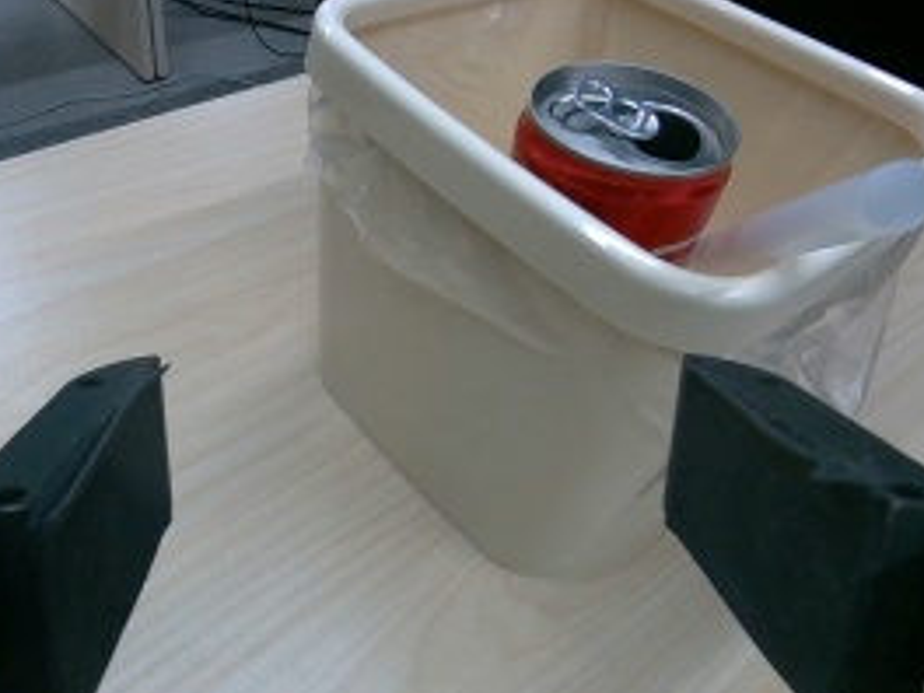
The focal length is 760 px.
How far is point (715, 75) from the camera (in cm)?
28.0
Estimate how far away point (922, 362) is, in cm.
37.1
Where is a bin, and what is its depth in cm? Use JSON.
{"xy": [509, 327], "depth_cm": 20.1}
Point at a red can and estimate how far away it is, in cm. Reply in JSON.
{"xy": [624, 134], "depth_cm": 19.3}
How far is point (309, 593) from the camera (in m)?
0.261
